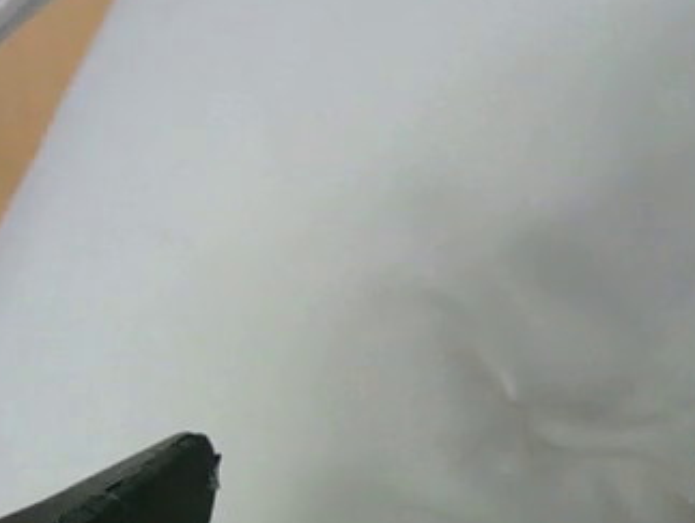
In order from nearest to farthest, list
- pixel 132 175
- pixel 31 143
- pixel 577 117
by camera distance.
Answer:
pixel 577 117 → pixel 132 175 → pixel 31 143

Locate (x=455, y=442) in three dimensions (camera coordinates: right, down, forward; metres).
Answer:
(0.025, 0.042, 0.197)

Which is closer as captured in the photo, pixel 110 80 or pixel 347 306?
pixel 347 306

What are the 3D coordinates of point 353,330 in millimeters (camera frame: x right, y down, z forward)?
(2, 16, 197)

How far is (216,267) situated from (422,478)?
73 mm

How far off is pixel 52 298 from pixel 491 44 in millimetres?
149

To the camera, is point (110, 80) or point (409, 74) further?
point (110, 80)

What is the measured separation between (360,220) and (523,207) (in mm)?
38

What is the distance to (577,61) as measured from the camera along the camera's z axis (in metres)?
0.18

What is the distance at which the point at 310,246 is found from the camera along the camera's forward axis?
0.20 meters

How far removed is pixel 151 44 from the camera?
256 millimetres

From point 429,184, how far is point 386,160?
0.01 m

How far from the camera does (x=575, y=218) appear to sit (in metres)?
0.18

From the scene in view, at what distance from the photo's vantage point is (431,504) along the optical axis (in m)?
0.20

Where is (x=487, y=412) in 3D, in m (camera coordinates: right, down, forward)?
(0.033, 0.035, 0.195)

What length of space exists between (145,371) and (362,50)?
9.8cm

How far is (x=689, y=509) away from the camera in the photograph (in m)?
0.20

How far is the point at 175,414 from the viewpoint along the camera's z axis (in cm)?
22.0

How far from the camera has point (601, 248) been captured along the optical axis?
7.14 inches

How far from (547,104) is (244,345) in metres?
0.09

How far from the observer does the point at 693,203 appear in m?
0.18

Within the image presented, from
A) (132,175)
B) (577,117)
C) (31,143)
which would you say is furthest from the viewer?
(31,143)

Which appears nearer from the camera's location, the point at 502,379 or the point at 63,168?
the point at 502,379
